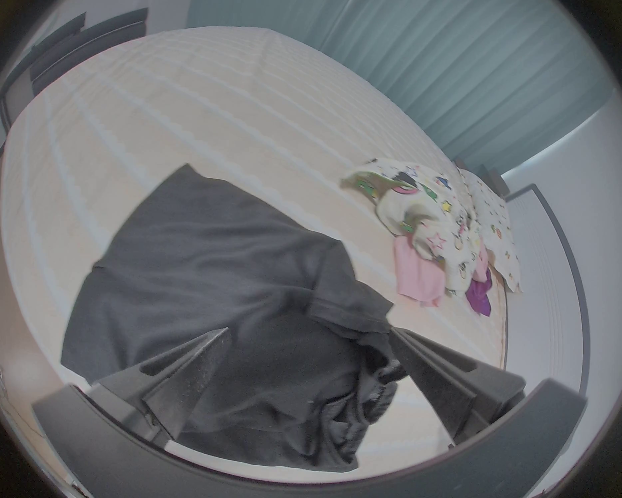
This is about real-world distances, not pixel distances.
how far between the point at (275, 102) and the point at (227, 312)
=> approx 35.9cm
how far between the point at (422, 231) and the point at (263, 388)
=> approx 27.0cm
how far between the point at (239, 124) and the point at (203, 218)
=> approx 17.5cm
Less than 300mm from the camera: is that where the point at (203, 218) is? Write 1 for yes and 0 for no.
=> 1
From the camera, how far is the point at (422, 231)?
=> About 22.8cm from the camera.
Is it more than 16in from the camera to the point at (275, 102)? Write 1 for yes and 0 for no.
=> 0
